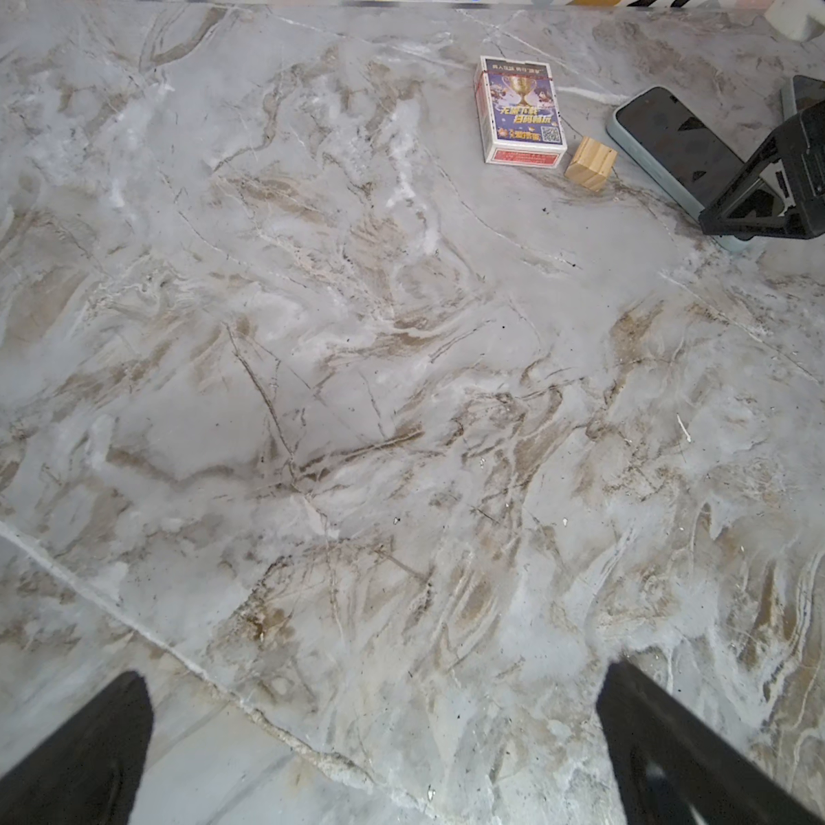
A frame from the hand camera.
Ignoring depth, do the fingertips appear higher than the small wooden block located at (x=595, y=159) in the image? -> no
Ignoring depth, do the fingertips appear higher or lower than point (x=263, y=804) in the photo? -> higher
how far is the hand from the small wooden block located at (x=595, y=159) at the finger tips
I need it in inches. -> 16.0 inches
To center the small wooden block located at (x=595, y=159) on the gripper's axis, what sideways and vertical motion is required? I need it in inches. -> right by 7.0 inches; up by 4.2 inches
